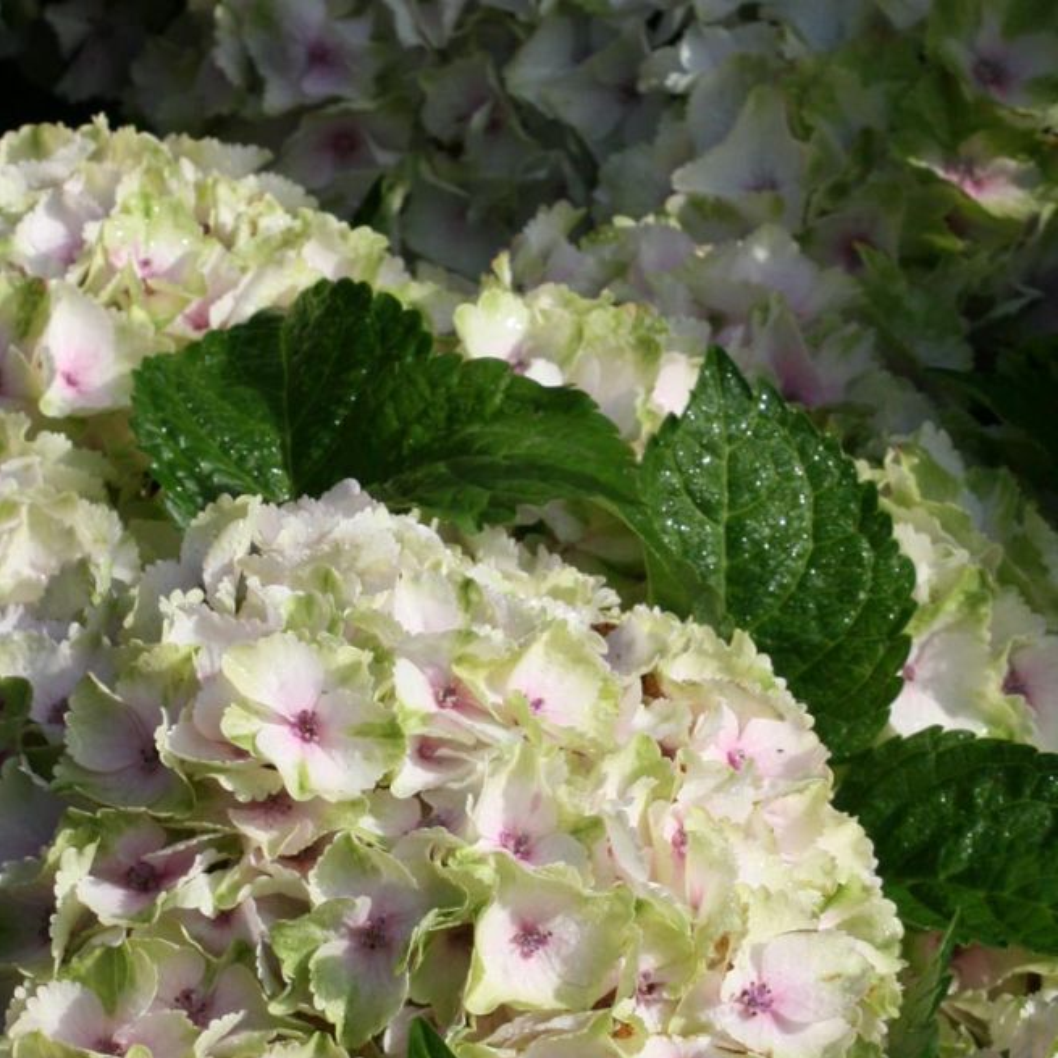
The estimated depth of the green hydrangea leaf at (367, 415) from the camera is 701 mm.
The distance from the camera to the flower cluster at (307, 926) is 591 mm.
